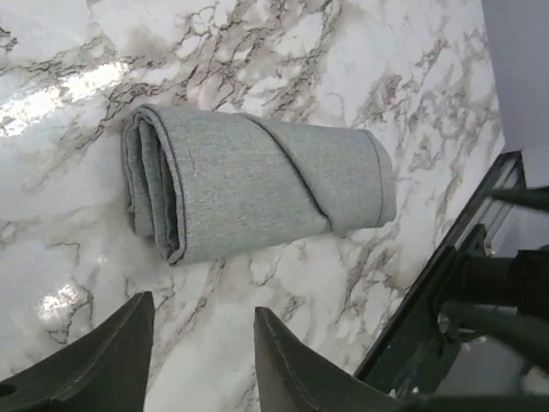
0.2 metres wide hole, the narrow grey cloth case near (222, 185) pass or not
[A] No
[B] Yes
Answer: B
How far away does the narrow grey cloth case near (222, 185) sit from the point where this was shot?
[A] 0.503 metres
[B] 0.256 metres
[C] 0.705 metres
[D] 0.359 metres
Answer: B
